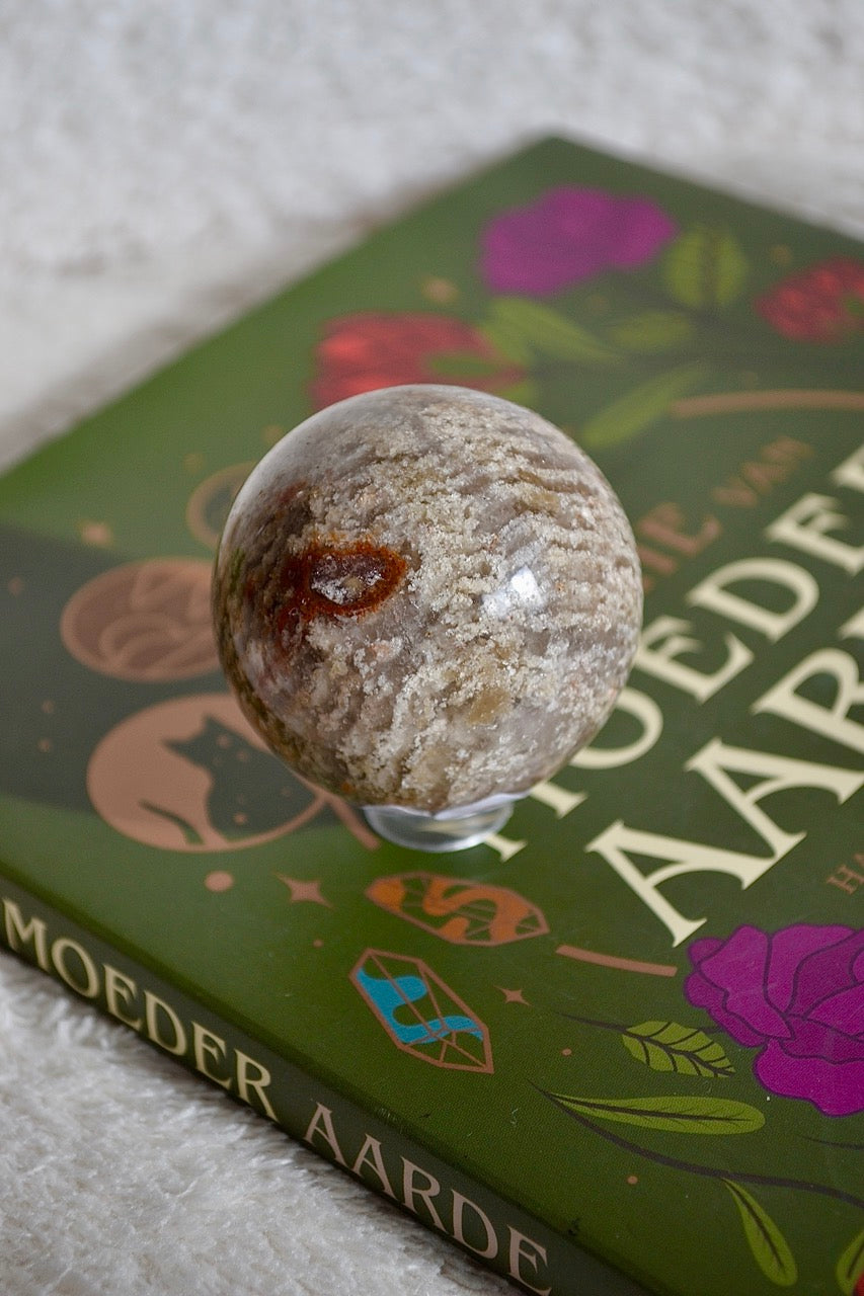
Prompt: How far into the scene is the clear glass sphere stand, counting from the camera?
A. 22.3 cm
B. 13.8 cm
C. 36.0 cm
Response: C

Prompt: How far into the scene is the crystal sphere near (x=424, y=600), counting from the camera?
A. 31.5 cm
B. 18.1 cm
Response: A

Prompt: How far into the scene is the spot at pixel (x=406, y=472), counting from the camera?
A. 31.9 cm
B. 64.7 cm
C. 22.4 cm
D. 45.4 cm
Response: A

